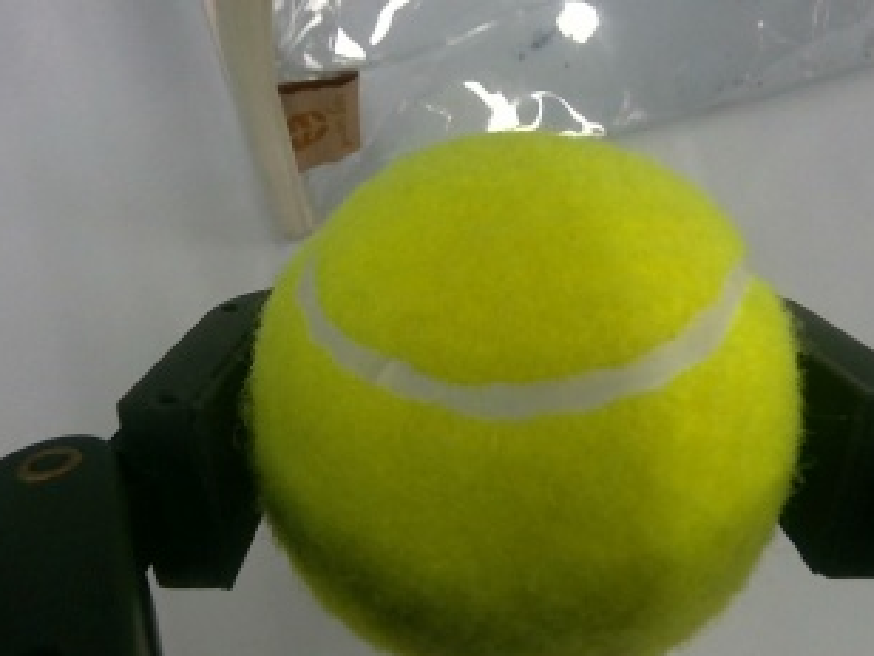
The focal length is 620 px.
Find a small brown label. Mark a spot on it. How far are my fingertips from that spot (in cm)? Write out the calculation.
Where the fingertips would meet: at (504, 388), depth ≈ 11.2 cm
Small brown label: at (322, 123), depth ≈ 13.5 cm
Ahead = object depth - fingertip depth = 13.5 - 11.2 = 2.3 cm
Right of the fingertips ≈ -3.8 cm
Down from the fingertips ≈ -5.6 cm
Total distance = √(ahead² + right² + down²) = √(2.3² + (-3.8)² + (-5.6)²) = 7.1 cm
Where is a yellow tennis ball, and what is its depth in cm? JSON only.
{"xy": [517, 413], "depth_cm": 6.1}
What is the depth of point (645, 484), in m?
0.060
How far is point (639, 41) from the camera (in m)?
0.176
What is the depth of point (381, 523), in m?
0.062
